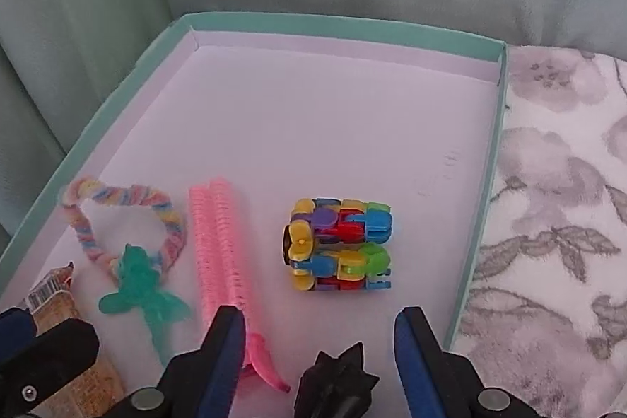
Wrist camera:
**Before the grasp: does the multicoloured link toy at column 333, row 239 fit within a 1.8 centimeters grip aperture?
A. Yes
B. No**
B.

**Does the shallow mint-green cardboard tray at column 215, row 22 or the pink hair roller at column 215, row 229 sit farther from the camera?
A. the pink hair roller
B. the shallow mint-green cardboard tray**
B.

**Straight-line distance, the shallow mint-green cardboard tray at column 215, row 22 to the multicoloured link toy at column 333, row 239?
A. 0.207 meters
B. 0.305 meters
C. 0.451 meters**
A.

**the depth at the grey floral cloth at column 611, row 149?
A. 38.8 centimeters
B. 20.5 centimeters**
B.

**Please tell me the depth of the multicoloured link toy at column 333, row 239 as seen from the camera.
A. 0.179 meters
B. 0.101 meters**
A.

